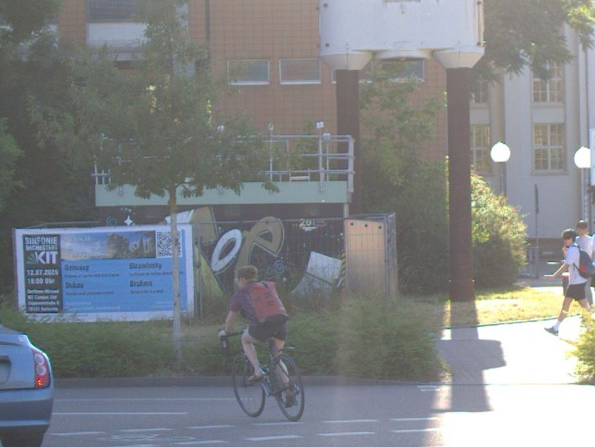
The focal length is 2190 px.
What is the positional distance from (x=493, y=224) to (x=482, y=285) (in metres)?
4.26

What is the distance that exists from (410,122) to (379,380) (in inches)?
1053

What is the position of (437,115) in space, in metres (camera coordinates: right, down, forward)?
(3.67, -2.81, 57.21)

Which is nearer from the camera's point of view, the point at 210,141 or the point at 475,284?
the point at 210,141

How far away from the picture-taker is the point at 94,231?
4060 centimetres

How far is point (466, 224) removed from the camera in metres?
50.7

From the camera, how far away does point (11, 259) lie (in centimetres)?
4848

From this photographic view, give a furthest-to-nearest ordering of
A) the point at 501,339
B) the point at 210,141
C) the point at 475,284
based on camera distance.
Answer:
the point at 475,284
the point at 501,339
the point at 210,141

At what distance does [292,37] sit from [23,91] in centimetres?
1842

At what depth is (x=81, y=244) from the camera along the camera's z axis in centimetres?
4058

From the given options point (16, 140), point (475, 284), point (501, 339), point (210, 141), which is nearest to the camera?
point (210, 141)

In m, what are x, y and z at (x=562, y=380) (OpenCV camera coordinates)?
(3.53, 2.08, 29.01)

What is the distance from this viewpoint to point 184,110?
99.9ft

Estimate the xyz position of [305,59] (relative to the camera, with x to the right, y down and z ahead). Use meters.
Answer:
(0.24, -5.13, 68.79)

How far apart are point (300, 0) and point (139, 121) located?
37636mm

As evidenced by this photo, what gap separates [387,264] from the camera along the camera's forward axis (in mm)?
41567

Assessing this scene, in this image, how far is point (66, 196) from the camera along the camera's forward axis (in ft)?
160

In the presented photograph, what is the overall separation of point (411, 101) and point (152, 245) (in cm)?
1701

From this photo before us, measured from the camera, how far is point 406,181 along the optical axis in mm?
53006

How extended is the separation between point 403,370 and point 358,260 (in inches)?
453

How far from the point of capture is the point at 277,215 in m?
41.2
